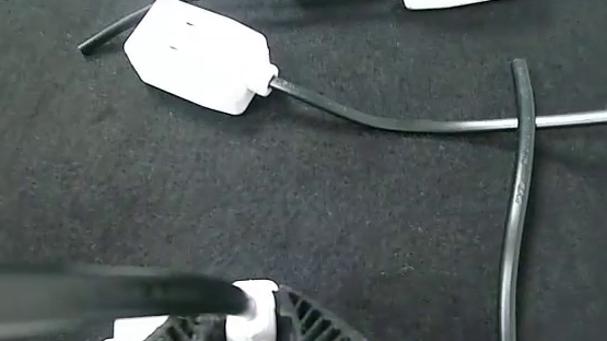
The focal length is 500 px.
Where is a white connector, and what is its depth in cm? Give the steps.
Pixel: (186, 49)
Edge pixels: (135, 29), (268, 83)
Span in the image = √((268 − 135)² + (83 − 29)²) = 144 px
Real span ≈ 5.5 cm
Depth = focal length × real span ÷ span in the image = 500 × 5.5 ÷ 144 = 19.1 cm
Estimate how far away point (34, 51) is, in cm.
21.4
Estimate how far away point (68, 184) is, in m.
0.19
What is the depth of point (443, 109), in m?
0.18
